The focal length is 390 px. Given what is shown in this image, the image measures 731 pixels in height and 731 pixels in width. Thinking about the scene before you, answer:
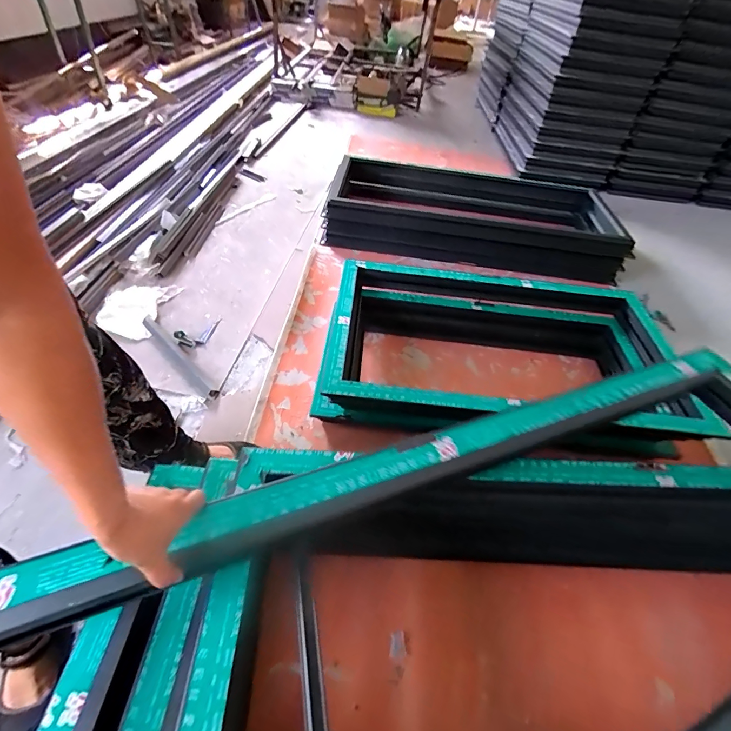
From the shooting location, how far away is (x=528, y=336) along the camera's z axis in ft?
4.284

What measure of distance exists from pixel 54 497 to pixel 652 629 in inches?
51.32

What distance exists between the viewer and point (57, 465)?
328 millimetres

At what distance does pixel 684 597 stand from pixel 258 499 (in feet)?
2.885

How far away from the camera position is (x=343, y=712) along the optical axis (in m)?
0.653

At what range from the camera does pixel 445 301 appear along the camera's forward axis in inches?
50.65

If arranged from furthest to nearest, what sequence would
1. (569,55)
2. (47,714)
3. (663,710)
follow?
(569,55)
(663,710)
(47,714)

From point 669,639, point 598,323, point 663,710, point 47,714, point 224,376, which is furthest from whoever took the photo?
point 598,323

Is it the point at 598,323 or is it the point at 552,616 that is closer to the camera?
the point at 552,616

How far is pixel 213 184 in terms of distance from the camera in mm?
2027

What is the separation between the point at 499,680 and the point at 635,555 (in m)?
0.385

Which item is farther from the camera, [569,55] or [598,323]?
[569,55]

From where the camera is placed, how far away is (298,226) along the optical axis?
1.815m

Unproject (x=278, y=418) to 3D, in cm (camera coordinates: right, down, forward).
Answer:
(-23.8, 14.6, 106.4)

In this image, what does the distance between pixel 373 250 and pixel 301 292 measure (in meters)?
0.444

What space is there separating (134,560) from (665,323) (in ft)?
6.154

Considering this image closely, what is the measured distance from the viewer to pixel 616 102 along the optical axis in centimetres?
204.3

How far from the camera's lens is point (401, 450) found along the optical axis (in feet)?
1.903

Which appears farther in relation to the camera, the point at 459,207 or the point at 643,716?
the point at 459,207

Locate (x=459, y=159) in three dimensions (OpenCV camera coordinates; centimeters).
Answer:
(60.8, -133.8, 252.1)

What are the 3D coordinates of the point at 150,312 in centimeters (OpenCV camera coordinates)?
(-71.2, -17.6, 128.4)

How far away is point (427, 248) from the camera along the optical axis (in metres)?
1.658

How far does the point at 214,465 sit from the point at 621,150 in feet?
8.635
